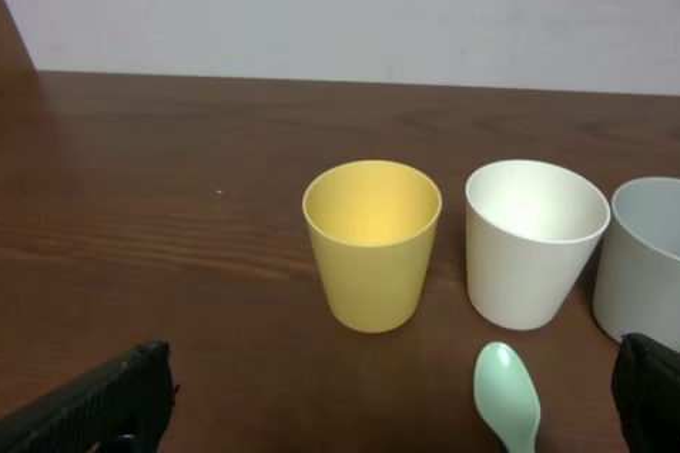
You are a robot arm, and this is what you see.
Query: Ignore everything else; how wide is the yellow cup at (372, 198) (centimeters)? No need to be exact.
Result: Probably around 7 centimeters.
